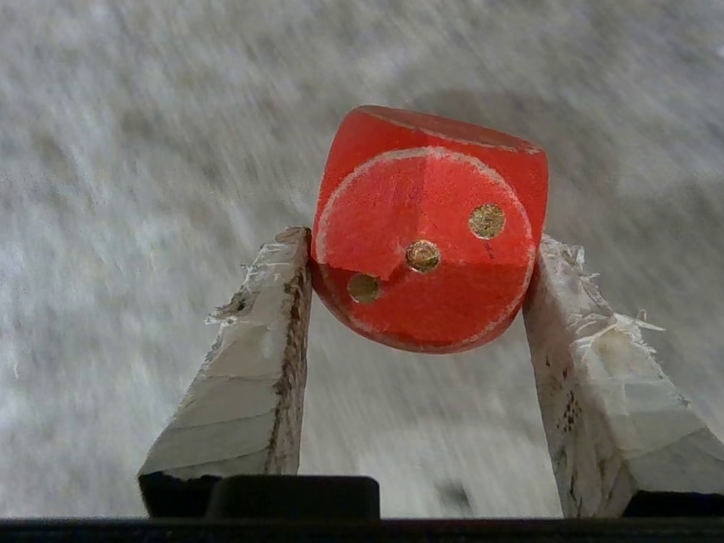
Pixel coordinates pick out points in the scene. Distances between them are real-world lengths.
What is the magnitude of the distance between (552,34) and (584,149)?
32 mm

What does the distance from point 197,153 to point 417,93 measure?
0.07m

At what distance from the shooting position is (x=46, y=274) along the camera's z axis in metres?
0.19

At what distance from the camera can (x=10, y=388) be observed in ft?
0.73

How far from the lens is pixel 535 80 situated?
0.13 m

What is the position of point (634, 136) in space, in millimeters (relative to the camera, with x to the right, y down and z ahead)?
(76, -37, 132)

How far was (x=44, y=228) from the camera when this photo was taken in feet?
0.61

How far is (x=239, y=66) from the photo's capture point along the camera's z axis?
0.15m

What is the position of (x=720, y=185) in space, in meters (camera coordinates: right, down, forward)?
(0.100, -0.024, 0.132)

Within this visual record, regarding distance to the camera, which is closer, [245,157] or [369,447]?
[245,157]

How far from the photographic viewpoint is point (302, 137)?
152mm

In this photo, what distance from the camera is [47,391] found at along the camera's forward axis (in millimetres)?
218

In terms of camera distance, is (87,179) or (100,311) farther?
(100,311)

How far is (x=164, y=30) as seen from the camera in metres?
0.15

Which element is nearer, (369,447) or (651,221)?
(651,221)

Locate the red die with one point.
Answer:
(427, 227)

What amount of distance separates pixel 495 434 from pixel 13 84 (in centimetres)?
20.9

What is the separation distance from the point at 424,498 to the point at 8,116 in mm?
211
